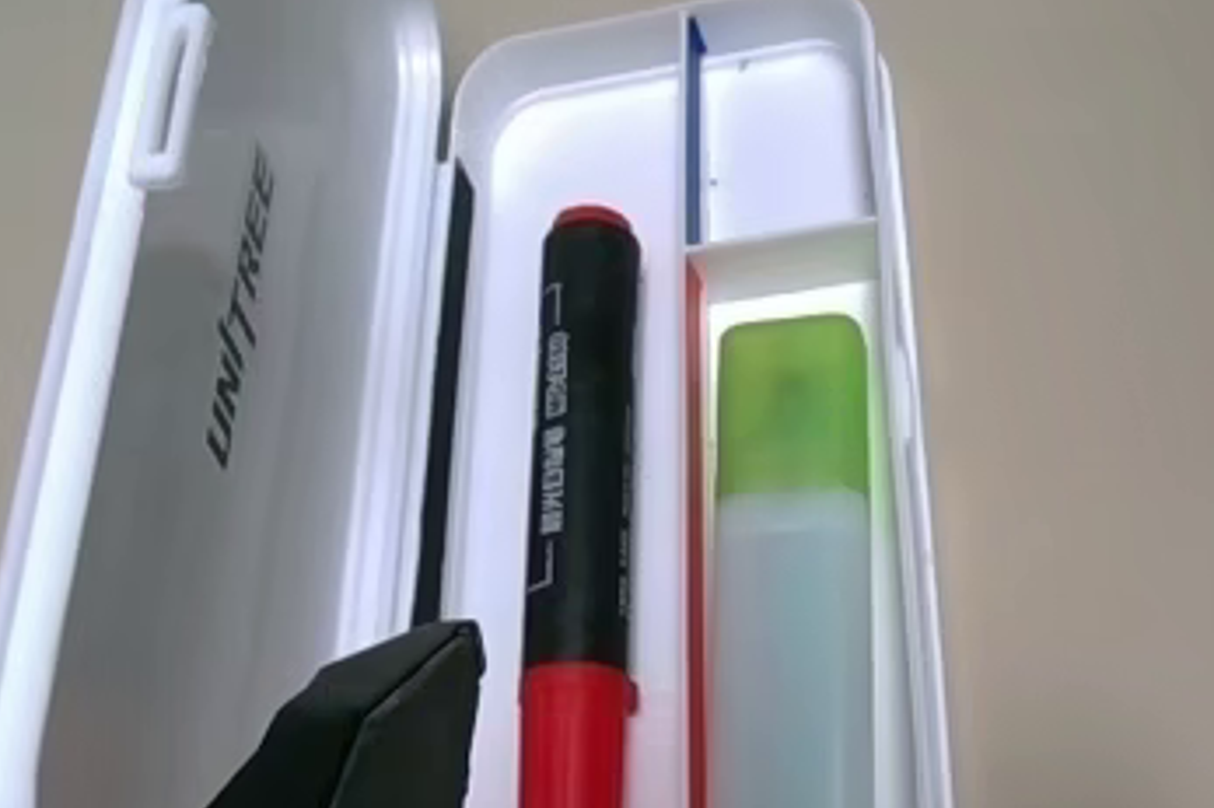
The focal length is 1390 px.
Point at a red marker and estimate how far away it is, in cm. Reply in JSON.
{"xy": [579, 694], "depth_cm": 22.3}
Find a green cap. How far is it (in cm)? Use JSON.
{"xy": [788, 376], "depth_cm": 24.6}
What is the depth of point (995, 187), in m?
0.27
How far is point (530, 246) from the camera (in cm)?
27.6
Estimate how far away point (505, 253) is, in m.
0.28
